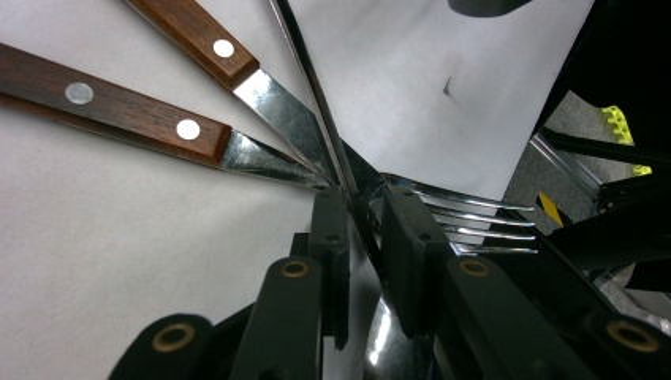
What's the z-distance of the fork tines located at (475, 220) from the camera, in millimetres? 119 mm
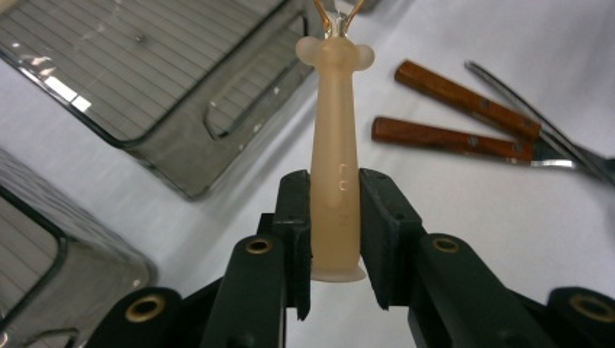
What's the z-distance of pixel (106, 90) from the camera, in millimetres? 226 mm
